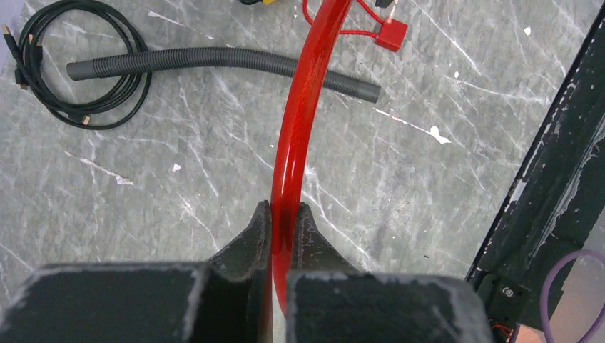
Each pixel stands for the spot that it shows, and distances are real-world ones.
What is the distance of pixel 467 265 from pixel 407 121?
0.721 ft

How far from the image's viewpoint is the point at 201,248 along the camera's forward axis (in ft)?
1.428

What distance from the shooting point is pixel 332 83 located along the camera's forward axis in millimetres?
395

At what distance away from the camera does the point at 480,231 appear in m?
0.427

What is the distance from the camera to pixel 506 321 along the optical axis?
429mm

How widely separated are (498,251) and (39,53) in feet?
2.246

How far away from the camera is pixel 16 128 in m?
0.425

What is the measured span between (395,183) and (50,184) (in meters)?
0.485

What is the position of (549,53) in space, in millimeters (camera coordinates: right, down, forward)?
(329, -158, 404)

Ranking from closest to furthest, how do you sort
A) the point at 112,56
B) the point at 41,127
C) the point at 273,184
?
the point at 273,184 → the point at 112,56 → the point at 41,127

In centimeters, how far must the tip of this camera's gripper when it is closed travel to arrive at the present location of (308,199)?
27.8

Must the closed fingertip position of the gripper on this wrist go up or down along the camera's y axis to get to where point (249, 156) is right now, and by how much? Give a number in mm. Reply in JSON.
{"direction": "up", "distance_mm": 41}

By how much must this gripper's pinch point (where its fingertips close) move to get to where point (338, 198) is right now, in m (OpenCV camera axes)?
(0.057, 0.017, 0.276)

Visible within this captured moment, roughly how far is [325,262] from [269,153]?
0.350 m

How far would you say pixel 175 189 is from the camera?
1.405ft

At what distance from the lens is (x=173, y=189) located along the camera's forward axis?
0.428 metres

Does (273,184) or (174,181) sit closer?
(273,184)

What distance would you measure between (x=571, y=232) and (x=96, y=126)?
66.9 cm

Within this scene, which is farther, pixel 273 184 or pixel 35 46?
pixel 35 46

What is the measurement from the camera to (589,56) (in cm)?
40.2

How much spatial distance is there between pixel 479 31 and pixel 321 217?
32.5 cm

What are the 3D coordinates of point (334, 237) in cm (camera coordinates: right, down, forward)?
(4.5, 8.9, 43.0)

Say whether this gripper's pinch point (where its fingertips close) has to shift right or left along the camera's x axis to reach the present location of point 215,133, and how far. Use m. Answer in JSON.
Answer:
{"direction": "left", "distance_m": 0.111}

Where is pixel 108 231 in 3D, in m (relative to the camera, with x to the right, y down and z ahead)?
(-0.276, 0.082, 0.436)

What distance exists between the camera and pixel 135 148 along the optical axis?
0.424 metres

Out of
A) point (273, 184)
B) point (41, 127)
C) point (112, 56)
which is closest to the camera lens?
point (273, 184)

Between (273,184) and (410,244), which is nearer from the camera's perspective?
(273,184)
